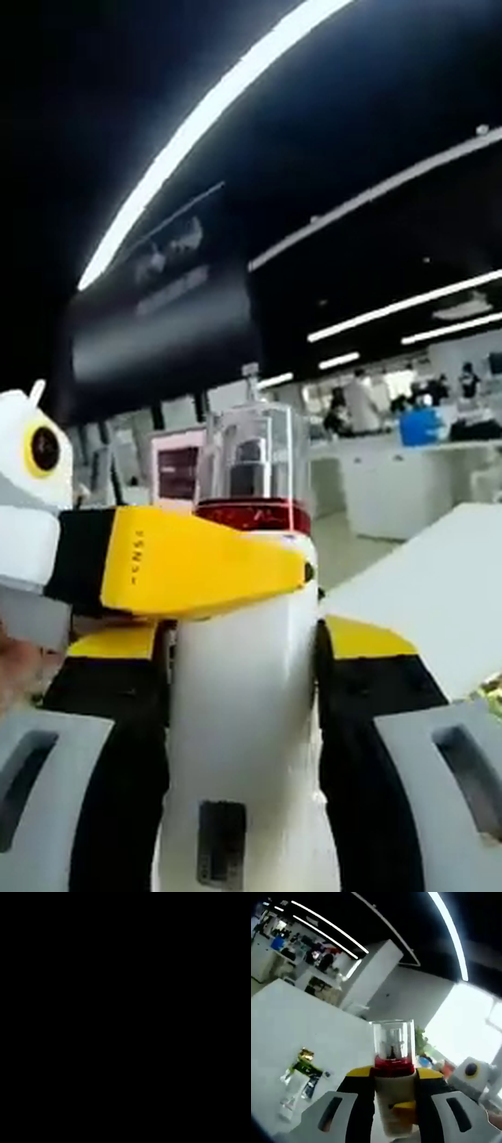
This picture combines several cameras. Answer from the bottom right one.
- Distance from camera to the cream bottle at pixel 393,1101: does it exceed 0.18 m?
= No.
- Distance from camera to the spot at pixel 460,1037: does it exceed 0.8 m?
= Yes.
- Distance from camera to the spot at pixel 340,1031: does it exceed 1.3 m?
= No.
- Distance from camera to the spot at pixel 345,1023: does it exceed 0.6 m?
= Yes.
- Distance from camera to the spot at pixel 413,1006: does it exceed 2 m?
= Yes.
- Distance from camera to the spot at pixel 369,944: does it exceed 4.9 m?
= No.
